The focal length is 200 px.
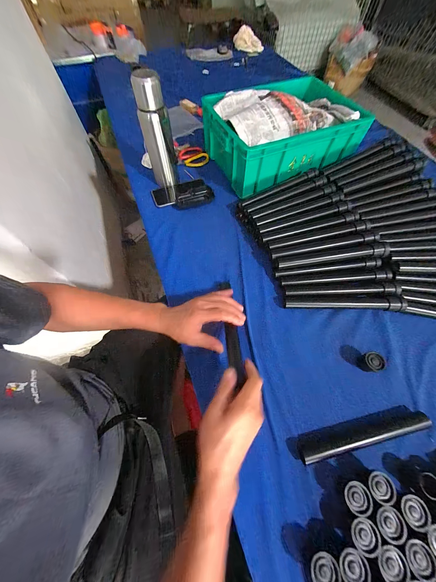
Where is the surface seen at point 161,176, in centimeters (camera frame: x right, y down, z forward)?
(-16.6, -33.9, 60.6)

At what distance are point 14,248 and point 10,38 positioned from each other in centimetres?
68.7

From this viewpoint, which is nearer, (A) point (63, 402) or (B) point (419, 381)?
(A) point (63, 402)

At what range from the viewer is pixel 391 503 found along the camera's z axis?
277mm

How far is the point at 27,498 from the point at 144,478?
0.794 ft

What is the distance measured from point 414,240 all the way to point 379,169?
22.8cm

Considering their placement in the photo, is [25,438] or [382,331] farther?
[382,331]

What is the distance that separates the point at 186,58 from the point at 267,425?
177.9 centimetres

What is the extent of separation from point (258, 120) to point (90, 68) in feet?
3.864

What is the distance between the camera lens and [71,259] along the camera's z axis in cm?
81.3

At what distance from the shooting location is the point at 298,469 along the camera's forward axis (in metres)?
0.315

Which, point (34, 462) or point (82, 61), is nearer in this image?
point (34, 462)

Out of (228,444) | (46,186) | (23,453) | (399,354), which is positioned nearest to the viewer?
(23,453)

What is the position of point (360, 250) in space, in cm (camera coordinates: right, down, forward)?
(31.9, -9.0, 45.7)

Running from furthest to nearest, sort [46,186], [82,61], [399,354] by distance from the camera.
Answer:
1. [82,61]
2. [46,186]
3. [399,354]

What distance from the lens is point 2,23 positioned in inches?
23.47

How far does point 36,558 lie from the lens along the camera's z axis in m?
0.179

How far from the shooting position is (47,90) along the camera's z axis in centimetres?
75.0

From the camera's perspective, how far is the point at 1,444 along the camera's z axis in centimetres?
17.5

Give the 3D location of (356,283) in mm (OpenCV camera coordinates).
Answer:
(309, -18, 456)

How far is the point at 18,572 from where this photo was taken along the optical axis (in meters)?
0.164

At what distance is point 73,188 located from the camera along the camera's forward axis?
80.3cm

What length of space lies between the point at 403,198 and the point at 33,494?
2.833ft
